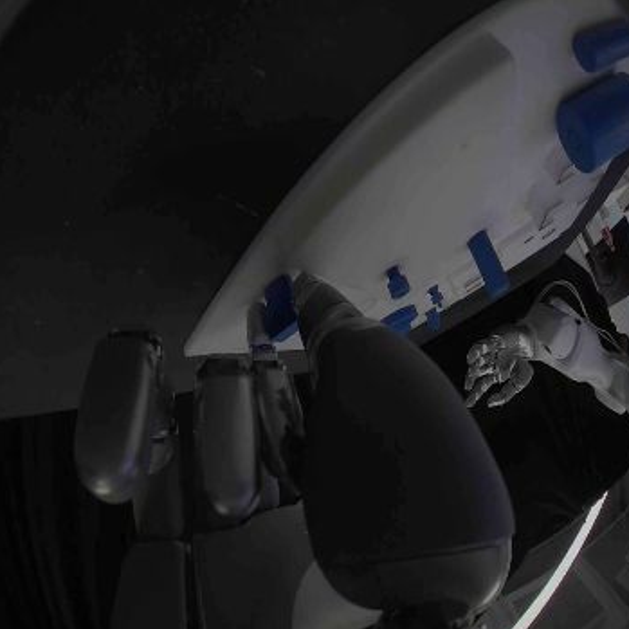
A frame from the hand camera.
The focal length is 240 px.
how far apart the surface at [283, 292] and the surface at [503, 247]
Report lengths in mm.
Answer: Approximately 249 mm.
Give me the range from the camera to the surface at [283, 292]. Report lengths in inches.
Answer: It's roughly 5 in from the lens.
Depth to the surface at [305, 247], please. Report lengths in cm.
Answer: Looks like 11 cm.
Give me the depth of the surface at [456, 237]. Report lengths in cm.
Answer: Looks like 15 cm.
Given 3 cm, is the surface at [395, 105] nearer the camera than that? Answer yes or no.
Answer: No.
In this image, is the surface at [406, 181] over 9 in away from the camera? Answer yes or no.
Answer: No.
